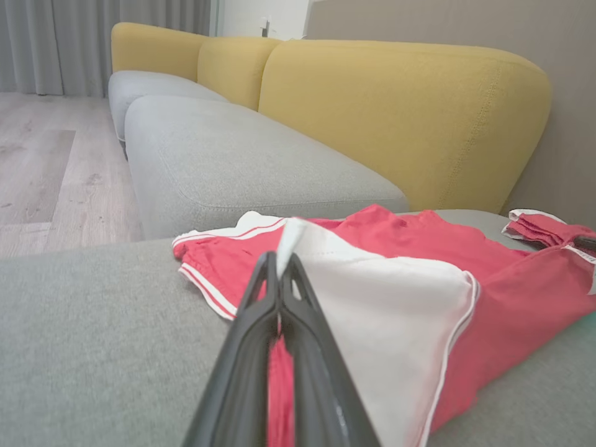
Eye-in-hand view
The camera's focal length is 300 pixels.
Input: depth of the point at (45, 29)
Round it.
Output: 238 cm, roughly.
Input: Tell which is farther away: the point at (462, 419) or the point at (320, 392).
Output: the point at (462, 419)
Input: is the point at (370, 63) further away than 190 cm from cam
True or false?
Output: false
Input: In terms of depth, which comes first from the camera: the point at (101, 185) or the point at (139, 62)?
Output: The point at (101, 185) is closer.
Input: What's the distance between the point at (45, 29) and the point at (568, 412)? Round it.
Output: About 365 cm.
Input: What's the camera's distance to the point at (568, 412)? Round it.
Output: Depth: 20 cm.
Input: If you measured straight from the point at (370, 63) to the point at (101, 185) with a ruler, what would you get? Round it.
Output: ~109 cm
